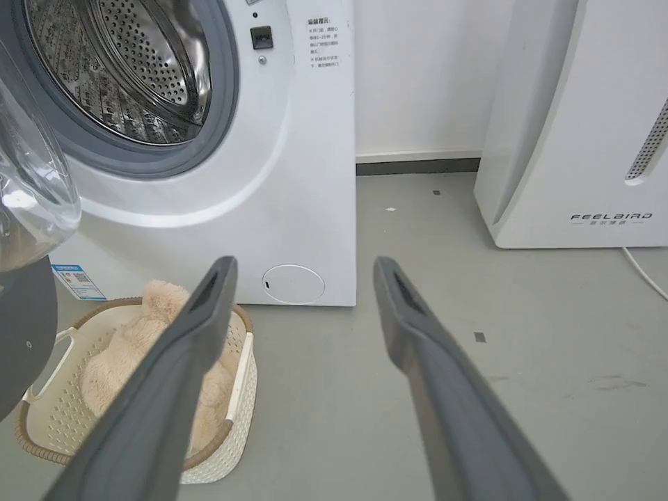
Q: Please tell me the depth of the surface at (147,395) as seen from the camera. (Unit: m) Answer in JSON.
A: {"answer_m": 0.062}
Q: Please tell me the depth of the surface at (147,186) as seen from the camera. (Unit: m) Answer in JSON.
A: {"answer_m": 0.494}
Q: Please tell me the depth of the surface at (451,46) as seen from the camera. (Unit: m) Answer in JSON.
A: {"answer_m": 0.791}
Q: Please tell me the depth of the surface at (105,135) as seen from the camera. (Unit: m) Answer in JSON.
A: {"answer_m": 0.502}
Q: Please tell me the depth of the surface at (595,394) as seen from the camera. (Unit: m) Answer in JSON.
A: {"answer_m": 0.543}
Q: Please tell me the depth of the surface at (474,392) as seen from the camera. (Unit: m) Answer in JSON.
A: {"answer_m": 0.073}
